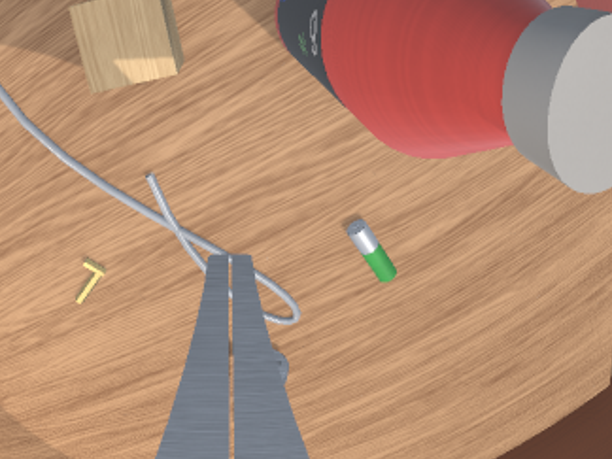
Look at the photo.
Check if the hex key at (91,280) is closer to camera than the bottle at (454,46).
No.
Tell me which of the cube at (127,38) and the battery at (371,250) sits nearer to the lens.
The cube is in front.
Which one is deeper in the image, point (325,458) or point (110,322)?
point (325,458)
Point (280,278) nearer to the lens than point (291,142)?
No.
